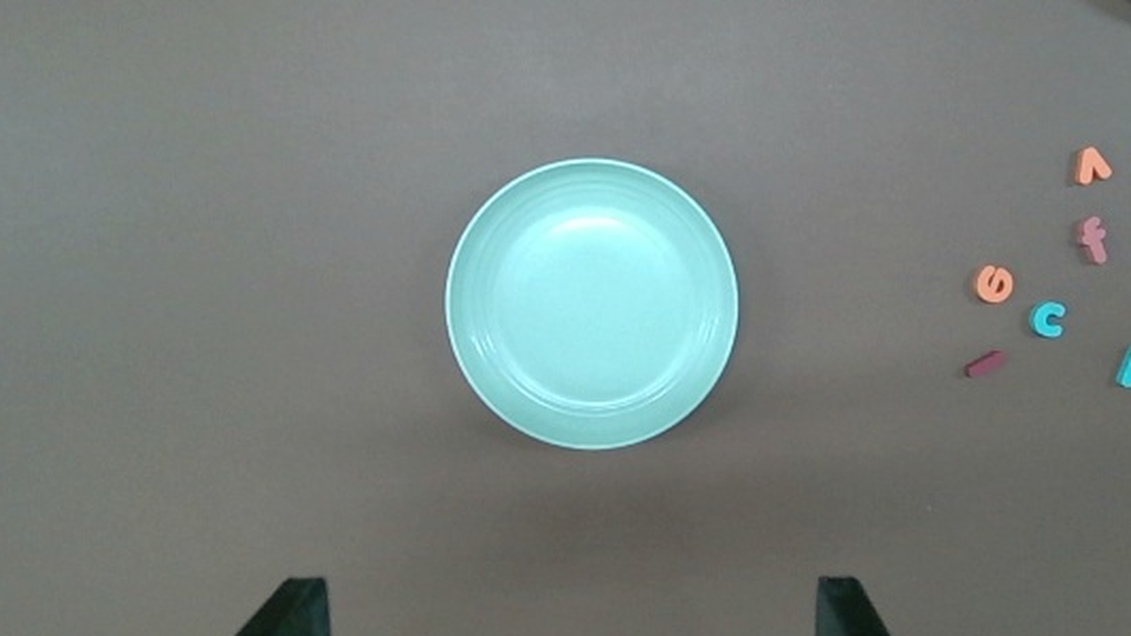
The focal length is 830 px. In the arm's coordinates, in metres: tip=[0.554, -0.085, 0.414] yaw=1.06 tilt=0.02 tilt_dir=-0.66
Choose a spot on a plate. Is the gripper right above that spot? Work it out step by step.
Plate: pixel (589, 283)
Where the gripper would land: (615, 308)
Offset right in the image ~ -0.017 m
Offset up in the image ~ 0.018 m
Image right, in the arm's axes = (cos(yaw), sin(yaw)) = (cos(1.06), sin(1.06)) = (0.489, 0.872)
Image up, in the arm's axes = (-sin(yaw), cos(yaw)) = (-0.872, 0.489)
Move = offset right * image right + offset up * image up = -0.017 * (0.489, 0.872) + 0.018 * (-0.872, 0.489) = (-0.024, -0.006) m
Goal = tip + move = (0.554, -0.085) + (-0.024, -0.006) = (0.530, -0.091) m
Distance to move = sqrt((-0.024)**2 + (-0.006)**2) = 0.025 m
Lined up (within 0.02 m)? 0.025 >= 0.02, so no
